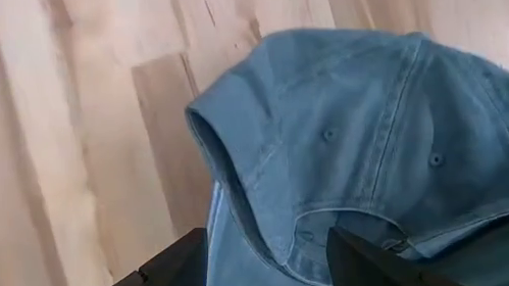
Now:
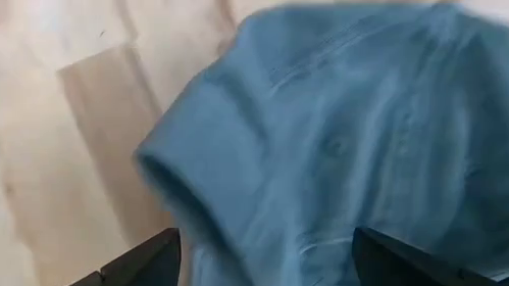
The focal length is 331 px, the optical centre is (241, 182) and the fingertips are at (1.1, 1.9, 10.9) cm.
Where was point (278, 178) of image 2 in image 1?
[282, 152]
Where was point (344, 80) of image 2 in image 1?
[339, 85]
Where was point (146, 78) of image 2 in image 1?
[192, 76]
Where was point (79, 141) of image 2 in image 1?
[139, 119]
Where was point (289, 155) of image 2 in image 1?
[291, 138]
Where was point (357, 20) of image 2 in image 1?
[349, 42]
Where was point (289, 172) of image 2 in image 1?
[291, 150]
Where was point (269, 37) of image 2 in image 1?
[281, 51]
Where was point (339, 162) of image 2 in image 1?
[330, 147]
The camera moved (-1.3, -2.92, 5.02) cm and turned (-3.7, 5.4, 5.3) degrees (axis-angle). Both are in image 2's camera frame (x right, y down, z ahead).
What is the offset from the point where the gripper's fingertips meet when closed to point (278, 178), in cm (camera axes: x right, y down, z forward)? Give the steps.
Match in image 1: (282, 152)
Lens distortion: small
Without the rotation = (282, 152) rotated by (3.7, -5.4, -5.3) degrees = (247, 128)
Shift in y = 128 - 178 = -50 px
Pixels from centre = 128 - 182 = -54 px
Depth = (focal length × move down - pixels from centre × move ahead) / shift = (331 × (-2.92) - (-54) × 5.02) / (-50) = (-966.52 - (-271.08)) / (-50) = -695.44 / (-50) = 13.9 cm
Right of the camera = (x - centre x) × depth / focal length = (278 - 241) × 13.9 / 331 = 1.6 cm
Down from the camera = (y - centre y) × depth / focal length = (178 - 182) × 13.9 / 331 = -0.2 cm
Offset = (right, down, depth) - fingertips = (1.6, -0.2, 13.9) - (1.1, 1.9, 10.9) = (0.5, -2.1, 3.0) cm
Between the fingers? no
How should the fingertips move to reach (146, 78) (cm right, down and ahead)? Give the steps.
Match in image 1: (192, 76)
Lens distortion: small
Without the rotation = (192, 76) rotated by (3.7, -5.4, -5.3) degrees = (147, 56)
Shift in y = 56 - 78 = -22 px
Pixels from centre = 56 - 182 = -126 px
Depth = (focal length × move down - pixels from centre × move ahead) / shift = (331 × (-2.92) - (-126) × 5.02) / (-22) = (-966.52 - (-632.52)) / (-22) = -334 / (-22) = 15.2 cm
Right of the camera = (x - centre x) × depth / focal length = (146 - 241) × 15.2 / 331 = -4.4 cm
Down from the camera = (y - centre y) × depth / focal length = (78 - 182) × 15.2 / 331 = -4.8 cm
Offset = (right, down, depth) - fingertips = (-4.4, -4.8, 15.2) - (1.1, 1.9, 10.9) = (-5.5, -6.7, 4.3) cm
Between the fingers? no
